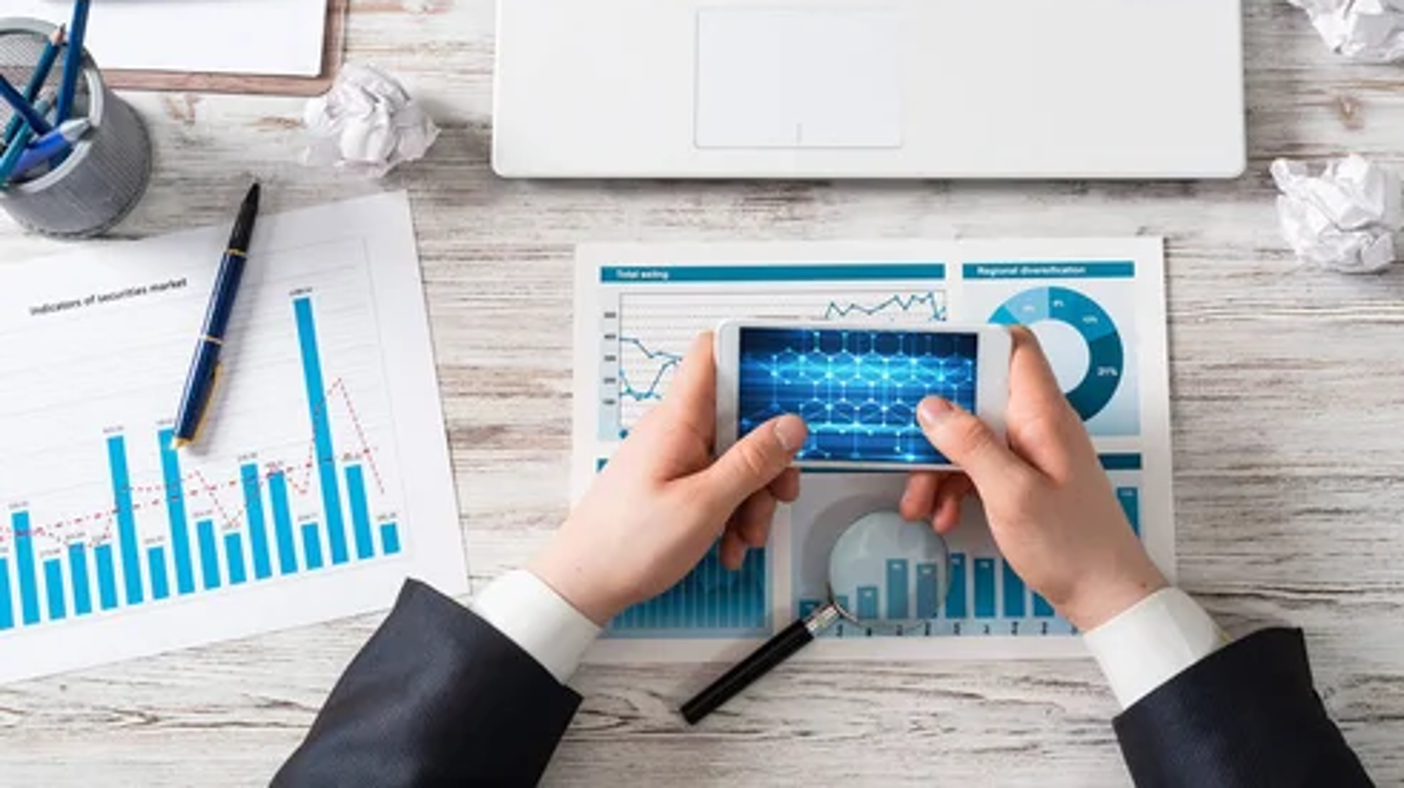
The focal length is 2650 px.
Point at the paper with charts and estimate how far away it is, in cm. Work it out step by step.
Pixel: (878, 290)
Endpoints: (574, 451), (1164, 394)
Size in the image = √((1164 − 574)² + (451 − 394)²) = 593 px
True size ≈ 29.9 cm
Distance = focal length × true size ÷ size in the image = 2650 × 29.9 ÷ 593 = 133.6 cm
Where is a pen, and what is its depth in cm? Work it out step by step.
Pixel: (216, 325)
Endpoints: (179, 448), (256, 184)
Size in the image = √((256 − 179)² + (448 − 184)²) = 275 px
True size ≈ 13.7 cm
Distance = focal length × true size ÷ size in the image = 2650 × 13.7 ÷ 275 = 132.0 cm
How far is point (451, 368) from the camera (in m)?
1.34
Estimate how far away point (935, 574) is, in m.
1.30
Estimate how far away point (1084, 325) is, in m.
1.34
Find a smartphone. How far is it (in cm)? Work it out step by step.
Pixel: (858, 385)
Endpoints: (717, 385), (1007, 385)
Size in the image = 1007 − 717 = 290 px
True size ≈ 14.0 cm
Distance = focal length × true size ÷ size in the image = 2650 × 14.0 ÷ 290 = 127.9 cm
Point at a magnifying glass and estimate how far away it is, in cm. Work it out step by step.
Pixel: (858, 594)
Endpoints: (683, 714), (938, 537)
Size in the image = √((938 − 683)² + (714 − 537)²) = 310 px
True size ≈ 15.2 cm
Distance = focal length × true size ÷ size in the image = 2650 × 15.2 ÷ 310 = 129.9 cm
